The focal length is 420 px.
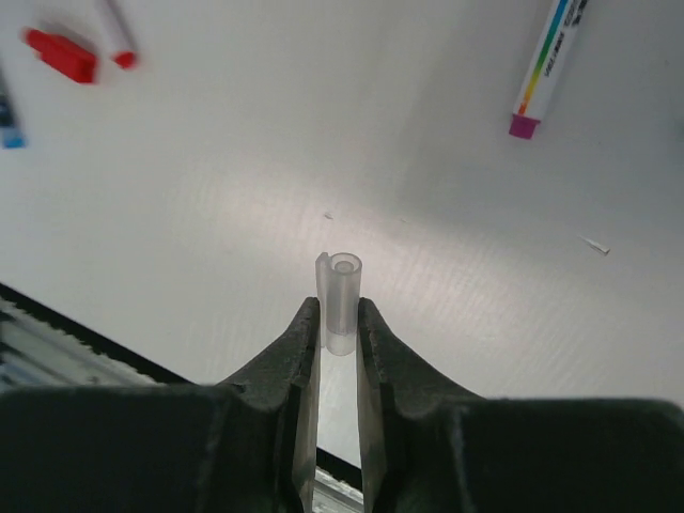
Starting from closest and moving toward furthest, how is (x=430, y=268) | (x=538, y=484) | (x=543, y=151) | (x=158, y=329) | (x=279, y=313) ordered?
(x=538, y=484), (x=543, y=151), (x=430, y=268), (x=279, y=313), (x=158, y=329)

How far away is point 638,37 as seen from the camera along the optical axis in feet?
0.459

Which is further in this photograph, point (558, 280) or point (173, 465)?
point (558, 280)

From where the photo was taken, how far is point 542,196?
16.7 centimetres

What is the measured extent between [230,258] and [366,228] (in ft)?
0.253

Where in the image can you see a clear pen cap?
[342,291]

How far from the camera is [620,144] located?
0.500 feet

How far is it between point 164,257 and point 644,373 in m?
0.245

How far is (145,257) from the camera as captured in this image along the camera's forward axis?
9.37 inches

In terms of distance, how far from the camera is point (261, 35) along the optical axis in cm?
17.5

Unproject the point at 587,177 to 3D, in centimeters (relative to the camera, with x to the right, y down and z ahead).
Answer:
(9.3, -3.0, 16.0)

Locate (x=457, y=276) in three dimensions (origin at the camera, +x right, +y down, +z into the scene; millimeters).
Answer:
(51, 9, 189)

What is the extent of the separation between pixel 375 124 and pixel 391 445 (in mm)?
146

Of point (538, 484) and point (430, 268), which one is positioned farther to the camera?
point (430, 268)

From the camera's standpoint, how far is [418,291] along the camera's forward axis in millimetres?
197

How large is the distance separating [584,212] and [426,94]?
0.255ft

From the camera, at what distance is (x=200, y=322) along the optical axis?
24.4 centimetres

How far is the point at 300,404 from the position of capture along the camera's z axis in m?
0.064
